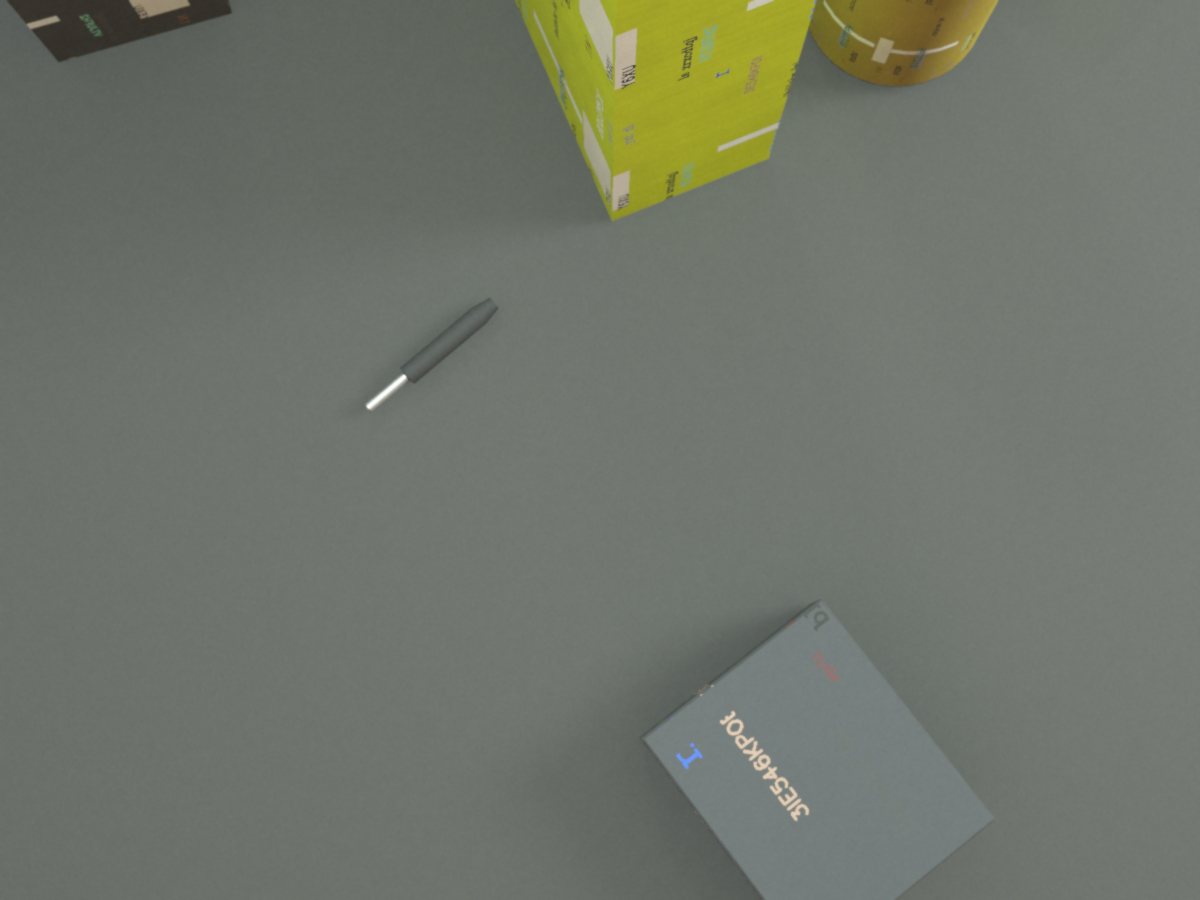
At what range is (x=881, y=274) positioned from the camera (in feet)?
1.687

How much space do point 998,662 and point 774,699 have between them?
86 mm

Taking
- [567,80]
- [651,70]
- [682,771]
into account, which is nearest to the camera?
[651,70]

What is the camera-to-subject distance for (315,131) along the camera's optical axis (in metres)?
0.524

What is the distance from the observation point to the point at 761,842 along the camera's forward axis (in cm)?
45.2

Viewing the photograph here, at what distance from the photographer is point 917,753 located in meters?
0.457

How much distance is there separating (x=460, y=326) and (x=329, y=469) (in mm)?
67

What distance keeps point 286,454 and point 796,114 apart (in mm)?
220

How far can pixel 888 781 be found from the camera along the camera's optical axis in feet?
1.494

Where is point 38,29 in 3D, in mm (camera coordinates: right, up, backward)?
(-196, 147, -504)

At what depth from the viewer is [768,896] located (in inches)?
17.68

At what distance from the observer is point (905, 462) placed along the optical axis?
50.2 cm

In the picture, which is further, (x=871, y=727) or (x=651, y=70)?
(x=871, y=727)

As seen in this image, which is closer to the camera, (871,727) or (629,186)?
(871,727)

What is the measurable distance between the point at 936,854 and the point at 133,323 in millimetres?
326

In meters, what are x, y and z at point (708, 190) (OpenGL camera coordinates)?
(0.039, 0.093, -0.520)

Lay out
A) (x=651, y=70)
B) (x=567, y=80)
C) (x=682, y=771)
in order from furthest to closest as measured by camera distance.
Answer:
(x=567, y=80), (x=682, y=771), (x=651, y=70)

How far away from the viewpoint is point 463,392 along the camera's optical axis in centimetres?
50.7

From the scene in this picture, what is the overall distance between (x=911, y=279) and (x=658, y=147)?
0.363 ft

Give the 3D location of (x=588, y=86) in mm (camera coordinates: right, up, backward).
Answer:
(-4, 113, -448)

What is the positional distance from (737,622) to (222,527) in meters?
0.180

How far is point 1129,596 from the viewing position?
0.494m
